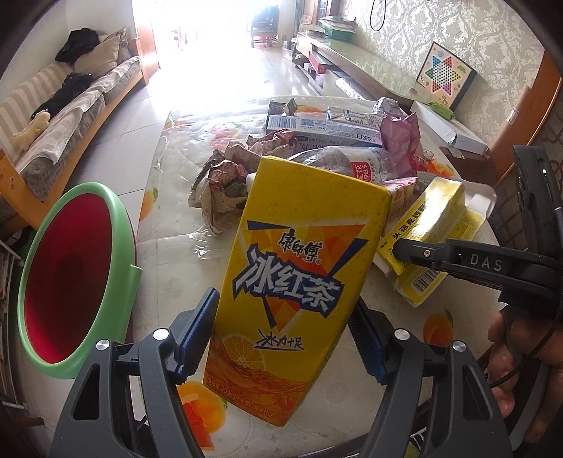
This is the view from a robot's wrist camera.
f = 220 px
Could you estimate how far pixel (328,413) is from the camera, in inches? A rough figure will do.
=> 5 in from the camera.
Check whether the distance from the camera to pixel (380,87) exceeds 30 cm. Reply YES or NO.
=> YES
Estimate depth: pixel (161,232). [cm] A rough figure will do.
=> I'd say 21 cm.
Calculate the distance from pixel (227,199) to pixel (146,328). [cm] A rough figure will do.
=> Around 15 cm, point to point.
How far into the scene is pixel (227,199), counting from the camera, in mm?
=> The depth is 191 mm.
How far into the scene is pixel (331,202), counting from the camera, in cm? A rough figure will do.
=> Depth: 8 cm.
